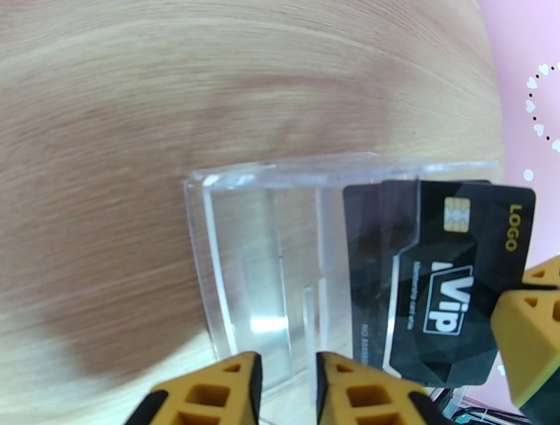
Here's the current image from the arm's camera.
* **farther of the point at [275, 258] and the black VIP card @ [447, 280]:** the point at [275, 258]
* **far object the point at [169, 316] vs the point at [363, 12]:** the point at [363, 12]
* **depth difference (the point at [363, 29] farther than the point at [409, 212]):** 0.039m
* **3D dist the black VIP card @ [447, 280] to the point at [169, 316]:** 0.097m
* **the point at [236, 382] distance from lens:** 0.069m
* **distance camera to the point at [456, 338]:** 0.089m
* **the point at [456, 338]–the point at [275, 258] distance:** 0.079m
